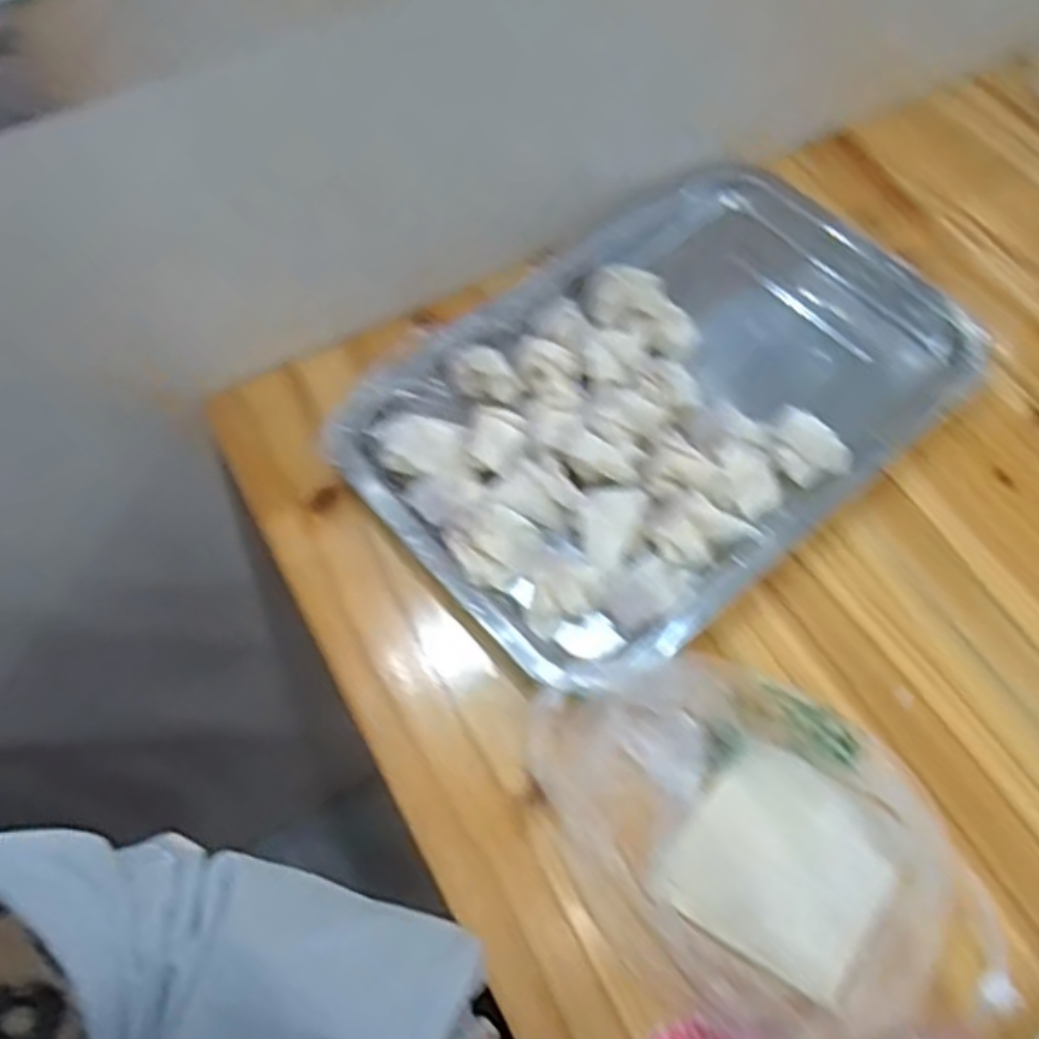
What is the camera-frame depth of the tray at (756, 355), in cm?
49.5
